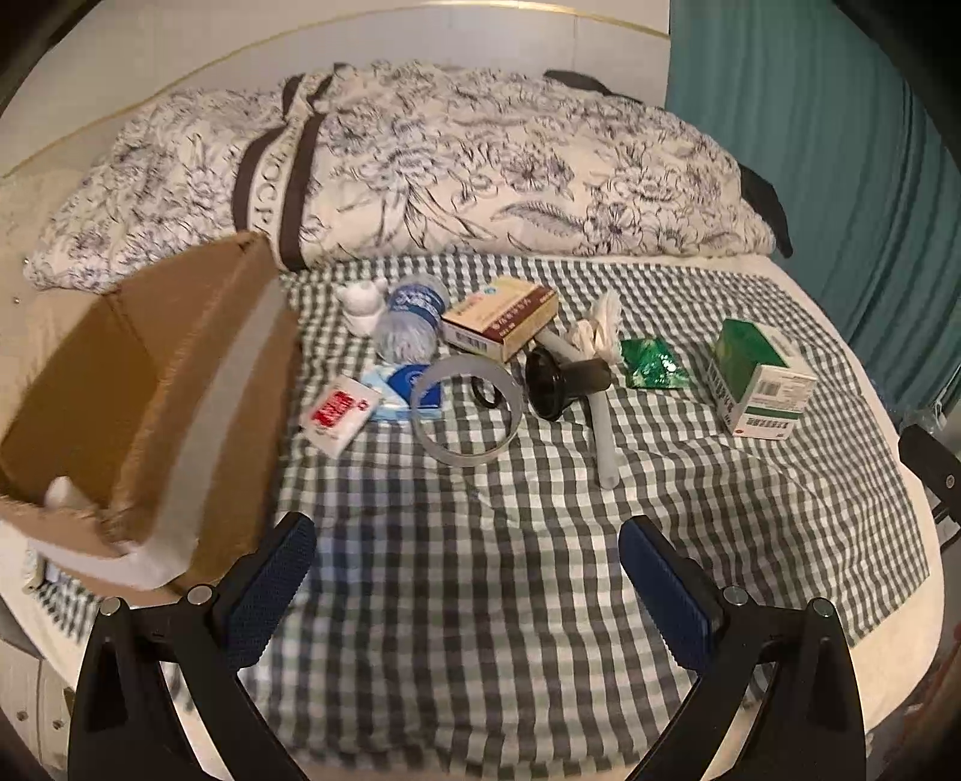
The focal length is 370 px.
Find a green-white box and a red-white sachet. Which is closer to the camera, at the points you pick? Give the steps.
Green-white box: pixel (760, 376), depth ~ 22.6 cm
Red-white sachet: pixel (337, 415), depth ~ 27.9 cm
Comparison: 22.6 < 27.9
Closer: green-white box
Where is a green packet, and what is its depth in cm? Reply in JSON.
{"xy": [652, 364], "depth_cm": 31.0}
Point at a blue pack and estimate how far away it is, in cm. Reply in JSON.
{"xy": [403, 385], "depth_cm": 29.6}
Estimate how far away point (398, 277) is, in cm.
44.1
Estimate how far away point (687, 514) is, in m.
0.23
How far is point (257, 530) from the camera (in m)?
0.20
